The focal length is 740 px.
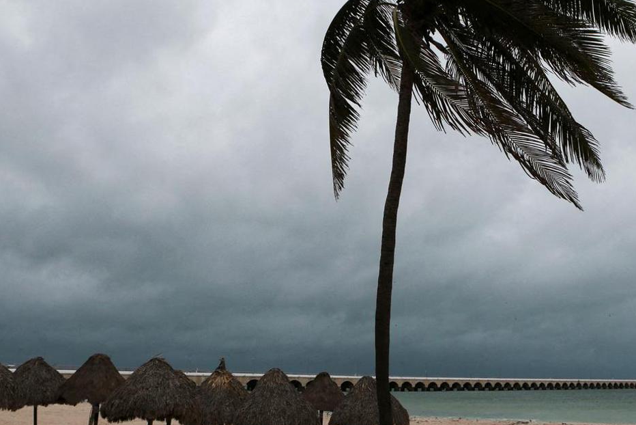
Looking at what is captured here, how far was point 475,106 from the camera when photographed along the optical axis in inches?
273

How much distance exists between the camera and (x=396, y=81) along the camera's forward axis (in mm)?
8845

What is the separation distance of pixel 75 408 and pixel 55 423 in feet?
40.4

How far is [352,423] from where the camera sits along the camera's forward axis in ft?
65.0

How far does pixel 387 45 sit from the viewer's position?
26.9ft

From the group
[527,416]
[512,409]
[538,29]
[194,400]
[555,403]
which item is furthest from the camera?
[555,403]

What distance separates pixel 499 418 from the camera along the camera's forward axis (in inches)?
1787

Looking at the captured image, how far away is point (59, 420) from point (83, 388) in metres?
13.5

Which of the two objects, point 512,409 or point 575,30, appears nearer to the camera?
point 575,30

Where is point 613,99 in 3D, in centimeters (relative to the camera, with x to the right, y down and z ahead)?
(273, -105, 671)

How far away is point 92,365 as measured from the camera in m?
19.3

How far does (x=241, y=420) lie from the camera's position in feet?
60.8

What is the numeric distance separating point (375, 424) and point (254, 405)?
11.3 feet

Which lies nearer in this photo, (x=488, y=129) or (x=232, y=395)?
(x=488, y=129)

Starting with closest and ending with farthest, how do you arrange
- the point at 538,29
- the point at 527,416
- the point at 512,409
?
the point at 538,29 < the point at 527,416 < the point at 512,409

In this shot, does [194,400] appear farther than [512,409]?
No

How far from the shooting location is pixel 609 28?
24.5 ft

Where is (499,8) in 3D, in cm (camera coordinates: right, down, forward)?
(166, -186, 660)

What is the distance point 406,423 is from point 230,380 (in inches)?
189

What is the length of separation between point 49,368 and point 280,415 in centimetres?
610

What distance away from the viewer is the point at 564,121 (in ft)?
24.5

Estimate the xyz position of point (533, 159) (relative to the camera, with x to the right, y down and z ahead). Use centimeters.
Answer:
(210, -52, 713)

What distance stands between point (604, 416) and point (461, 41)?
4410 centimetres
